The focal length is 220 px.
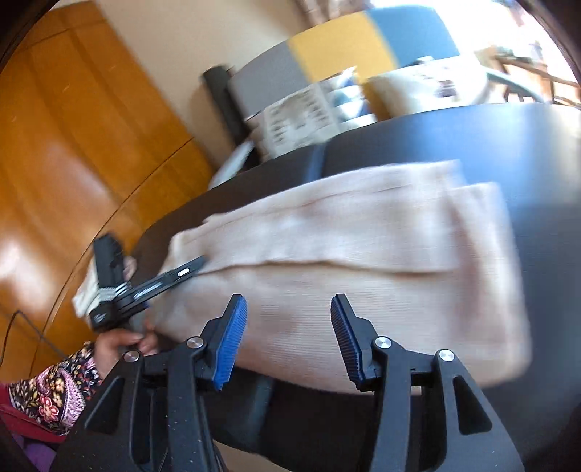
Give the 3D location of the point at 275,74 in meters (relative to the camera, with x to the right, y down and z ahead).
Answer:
(-0.050, -0.751, 0.795)

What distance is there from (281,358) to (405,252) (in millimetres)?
121

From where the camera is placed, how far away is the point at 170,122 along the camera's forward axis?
1.196 m

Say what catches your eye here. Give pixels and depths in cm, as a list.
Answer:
- sweater (363, 254): 16.4 cm

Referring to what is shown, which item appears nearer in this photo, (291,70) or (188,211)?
(188,211)

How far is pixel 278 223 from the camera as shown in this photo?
235mm

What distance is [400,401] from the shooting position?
46mm

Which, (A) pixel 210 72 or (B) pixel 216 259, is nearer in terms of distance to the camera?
(B) pixel 216 259

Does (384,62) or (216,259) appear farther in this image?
(384,62)

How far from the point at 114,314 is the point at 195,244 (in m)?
0.169

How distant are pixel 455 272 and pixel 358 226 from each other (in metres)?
0.089

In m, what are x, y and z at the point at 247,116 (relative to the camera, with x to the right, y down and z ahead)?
(-0.190, -0.612, 0.954)

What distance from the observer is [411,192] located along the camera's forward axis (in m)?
0.170

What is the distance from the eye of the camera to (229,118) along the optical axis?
1045mm

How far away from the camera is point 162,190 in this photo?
110.1 centimetres

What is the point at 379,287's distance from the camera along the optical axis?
145 mm

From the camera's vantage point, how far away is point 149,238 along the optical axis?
0.706 metres

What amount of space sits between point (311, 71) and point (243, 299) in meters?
0.985
